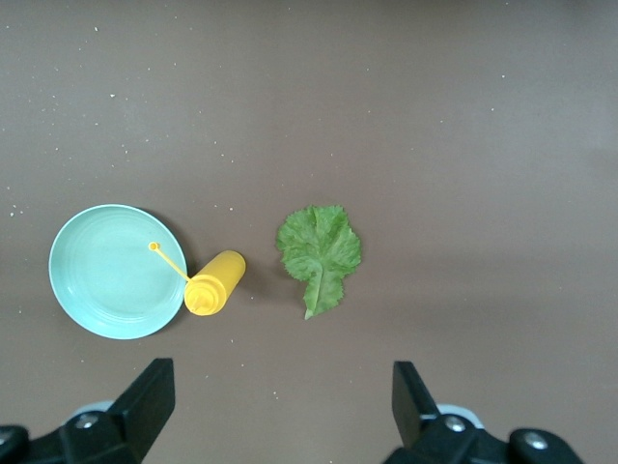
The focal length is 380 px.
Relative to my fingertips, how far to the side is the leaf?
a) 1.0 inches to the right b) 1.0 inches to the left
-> a)
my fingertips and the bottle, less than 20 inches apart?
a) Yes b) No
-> a)
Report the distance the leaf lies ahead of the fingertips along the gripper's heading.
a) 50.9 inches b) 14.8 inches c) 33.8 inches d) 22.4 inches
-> b)
